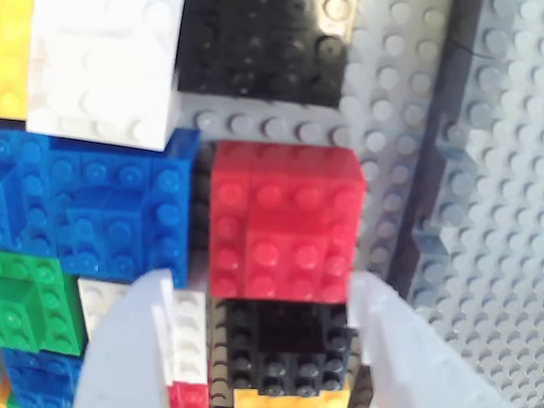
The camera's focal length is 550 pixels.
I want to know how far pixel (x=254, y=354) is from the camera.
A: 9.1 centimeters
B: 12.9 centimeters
B
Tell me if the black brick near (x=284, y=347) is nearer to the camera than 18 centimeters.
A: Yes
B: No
A
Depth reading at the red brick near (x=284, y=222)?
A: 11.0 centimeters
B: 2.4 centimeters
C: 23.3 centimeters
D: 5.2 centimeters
A
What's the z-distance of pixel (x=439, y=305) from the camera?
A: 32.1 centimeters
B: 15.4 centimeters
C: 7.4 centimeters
B
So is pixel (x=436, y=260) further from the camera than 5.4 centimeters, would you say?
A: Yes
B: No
A
